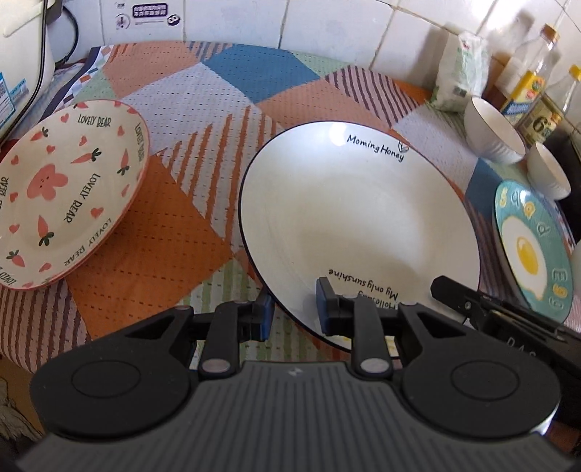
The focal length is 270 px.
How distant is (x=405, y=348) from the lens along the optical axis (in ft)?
0.259

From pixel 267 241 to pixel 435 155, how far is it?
0.259 meters

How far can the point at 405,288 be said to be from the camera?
188 mm

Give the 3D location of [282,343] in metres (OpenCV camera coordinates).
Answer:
(-0.007, 0.079, 0.167)

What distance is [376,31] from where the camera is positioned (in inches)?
12.69

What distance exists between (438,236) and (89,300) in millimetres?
284

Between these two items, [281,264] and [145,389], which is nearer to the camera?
[145,389]

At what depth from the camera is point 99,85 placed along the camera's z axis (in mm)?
263

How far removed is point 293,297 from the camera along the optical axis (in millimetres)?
149

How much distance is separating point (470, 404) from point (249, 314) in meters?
0.081

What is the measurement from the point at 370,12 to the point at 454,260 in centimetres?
35.5

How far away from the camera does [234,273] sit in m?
0.186

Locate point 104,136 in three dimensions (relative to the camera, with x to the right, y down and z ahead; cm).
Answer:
(-18.8, -8.7, 21.2)

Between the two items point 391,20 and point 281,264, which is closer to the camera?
point 281,264

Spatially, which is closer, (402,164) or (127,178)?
(127,178)

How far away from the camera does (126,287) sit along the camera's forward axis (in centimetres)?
16.3

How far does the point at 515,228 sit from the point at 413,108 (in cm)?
22.8

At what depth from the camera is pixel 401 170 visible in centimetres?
23.3

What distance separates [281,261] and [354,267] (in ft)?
0.185

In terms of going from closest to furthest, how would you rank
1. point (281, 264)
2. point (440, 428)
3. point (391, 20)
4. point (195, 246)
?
point (440, 428)
point (281, 264)
point (195, 246)
point (391, 20)

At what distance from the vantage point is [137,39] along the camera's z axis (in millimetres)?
307

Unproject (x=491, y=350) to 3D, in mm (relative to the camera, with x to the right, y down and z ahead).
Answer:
(57, 37, 56)

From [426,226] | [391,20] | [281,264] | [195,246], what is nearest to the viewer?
[281,264]
